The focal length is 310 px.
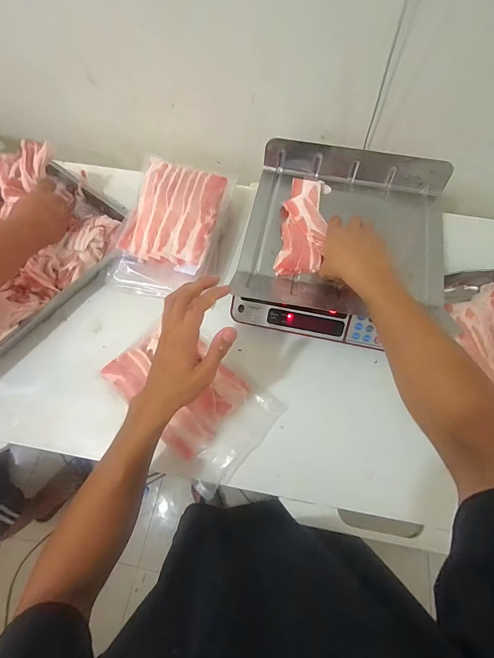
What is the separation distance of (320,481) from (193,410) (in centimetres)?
24.5

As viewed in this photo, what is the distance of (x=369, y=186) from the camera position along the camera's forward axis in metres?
0.599

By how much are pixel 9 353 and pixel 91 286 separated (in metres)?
0.191

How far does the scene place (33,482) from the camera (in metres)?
1.451

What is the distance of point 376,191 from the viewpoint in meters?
0.595

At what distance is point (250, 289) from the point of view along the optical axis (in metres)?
0.553

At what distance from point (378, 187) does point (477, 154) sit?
0.264 m

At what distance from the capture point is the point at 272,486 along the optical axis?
510 millimetres

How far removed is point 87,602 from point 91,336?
40.4 cm

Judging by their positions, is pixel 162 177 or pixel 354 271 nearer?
pixel 354 271

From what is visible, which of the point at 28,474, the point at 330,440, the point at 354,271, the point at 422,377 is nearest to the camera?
the point at 422,377

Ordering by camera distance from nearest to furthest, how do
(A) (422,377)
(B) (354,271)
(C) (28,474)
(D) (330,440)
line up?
(A) (422,377) → (B) (354,271) → (D) (330,440) → (C) (28,474)

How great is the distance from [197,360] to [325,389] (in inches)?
11.28

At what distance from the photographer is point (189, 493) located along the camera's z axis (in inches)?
54.14

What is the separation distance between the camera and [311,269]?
1.727ft

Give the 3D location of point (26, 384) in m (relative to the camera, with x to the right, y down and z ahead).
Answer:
(-0.416, 0.105, 0.579)

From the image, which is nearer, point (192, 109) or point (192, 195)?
point (192, 195)

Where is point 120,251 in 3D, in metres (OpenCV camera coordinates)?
(-0.243, -0.149, 0.588)

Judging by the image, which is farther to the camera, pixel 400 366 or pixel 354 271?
pixel 354 271

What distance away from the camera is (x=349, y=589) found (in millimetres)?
365

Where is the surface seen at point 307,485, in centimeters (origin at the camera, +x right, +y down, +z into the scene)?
(10.2, 26.4, 51.5)

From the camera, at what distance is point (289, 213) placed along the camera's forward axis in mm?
569

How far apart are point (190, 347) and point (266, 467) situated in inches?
11.16
